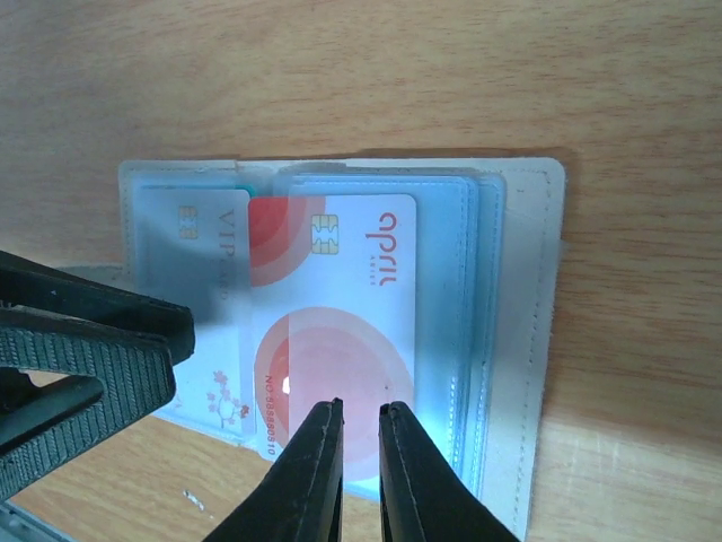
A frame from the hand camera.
### Is the opened card holder seen at x=526, y=339's pixel x-coordinate greater than half the image width?
yes

### To push the opened card holder seen at x=526, y=339 off the farther of the photo's left and right edges, which side of it do I poke, left or right?
right

